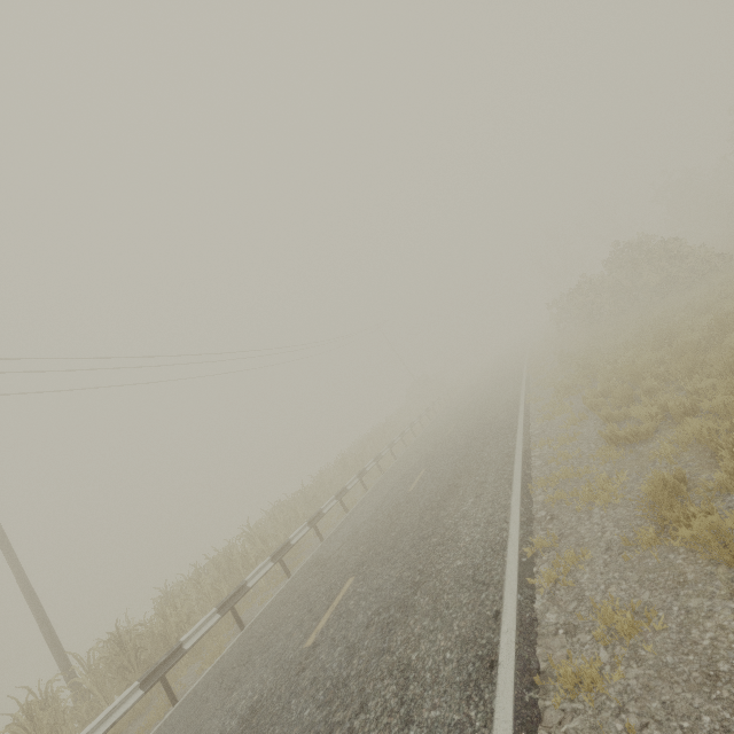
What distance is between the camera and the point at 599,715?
2924 millimetres

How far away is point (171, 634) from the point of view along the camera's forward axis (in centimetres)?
970

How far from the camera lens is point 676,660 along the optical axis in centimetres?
297

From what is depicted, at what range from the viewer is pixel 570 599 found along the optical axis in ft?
13.7

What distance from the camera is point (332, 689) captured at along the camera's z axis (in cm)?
468

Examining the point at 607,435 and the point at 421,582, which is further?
the point at 607,435

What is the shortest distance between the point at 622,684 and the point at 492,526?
11.0 ft

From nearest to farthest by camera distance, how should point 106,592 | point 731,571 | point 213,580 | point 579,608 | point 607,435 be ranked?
point 731,571 < point 579,608 < point 607,435 < point 213,580 < point 106,592

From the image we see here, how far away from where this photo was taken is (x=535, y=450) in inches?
360

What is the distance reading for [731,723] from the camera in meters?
2.43

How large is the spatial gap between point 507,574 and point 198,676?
311 inches

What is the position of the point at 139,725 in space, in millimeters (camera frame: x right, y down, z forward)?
(-4853, 7641, 7824)

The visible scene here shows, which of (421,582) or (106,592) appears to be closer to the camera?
(421,582)

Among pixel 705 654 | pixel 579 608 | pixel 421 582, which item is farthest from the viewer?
pixel 421 582

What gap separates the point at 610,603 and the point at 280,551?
972 centimetres

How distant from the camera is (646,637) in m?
3.28

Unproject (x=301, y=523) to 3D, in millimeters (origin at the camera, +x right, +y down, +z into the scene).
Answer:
(-2702, 6415, 15039)

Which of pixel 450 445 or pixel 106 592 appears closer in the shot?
pixel 450 445

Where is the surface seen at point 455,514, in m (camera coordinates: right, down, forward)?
(1.87, 3.10, 7.73)

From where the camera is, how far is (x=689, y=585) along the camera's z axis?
11.5ft
